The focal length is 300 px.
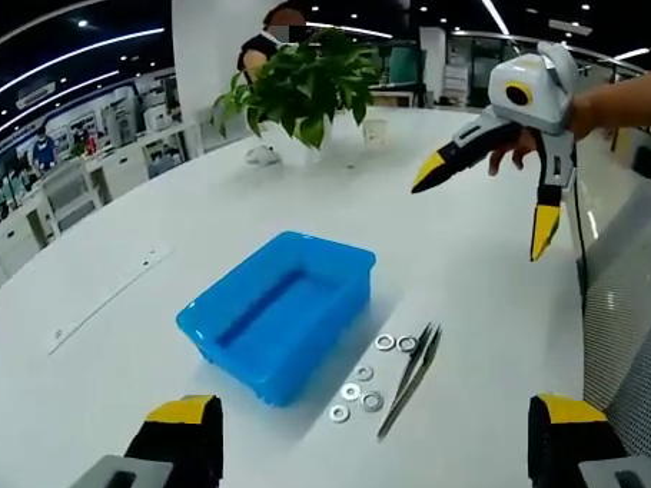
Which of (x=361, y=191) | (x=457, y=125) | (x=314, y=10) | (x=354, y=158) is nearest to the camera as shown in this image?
(x=361, y=191)

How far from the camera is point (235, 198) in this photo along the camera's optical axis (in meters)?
0.619

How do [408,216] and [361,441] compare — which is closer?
[361,441]

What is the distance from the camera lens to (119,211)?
0.723m

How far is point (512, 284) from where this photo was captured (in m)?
0.296

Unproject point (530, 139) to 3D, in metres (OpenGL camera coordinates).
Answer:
(0.203, 0.113, -0.243)

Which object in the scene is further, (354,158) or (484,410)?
(354,158)

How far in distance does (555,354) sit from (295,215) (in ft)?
1.402

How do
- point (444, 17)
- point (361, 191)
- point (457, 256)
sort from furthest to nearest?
point (444, 17) > point (361, 191) > point (457, 256)

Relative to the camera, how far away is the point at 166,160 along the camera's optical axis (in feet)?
11.796

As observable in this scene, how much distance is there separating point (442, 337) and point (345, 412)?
116 millimetres

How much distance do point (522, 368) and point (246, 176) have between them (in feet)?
2.331

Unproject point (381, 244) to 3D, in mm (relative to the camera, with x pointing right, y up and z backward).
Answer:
(75, 0, -403)

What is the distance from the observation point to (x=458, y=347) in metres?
0.241

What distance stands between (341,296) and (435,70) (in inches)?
263.73

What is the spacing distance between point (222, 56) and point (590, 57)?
6.292 metres

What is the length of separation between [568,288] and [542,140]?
0.184 metres

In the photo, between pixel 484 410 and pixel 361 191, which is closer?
pixel 484 410

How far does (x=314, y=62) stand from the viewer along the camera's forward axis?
0.546 meters

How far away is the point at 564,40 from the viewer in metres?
3.372

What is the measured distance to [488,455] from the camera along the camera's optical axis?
150 mm

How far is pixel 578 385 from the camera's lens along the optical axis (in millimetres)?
170

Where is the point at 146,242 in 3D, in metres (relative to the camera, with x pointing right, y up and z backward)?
(-0.348, 0.008, -0.510)
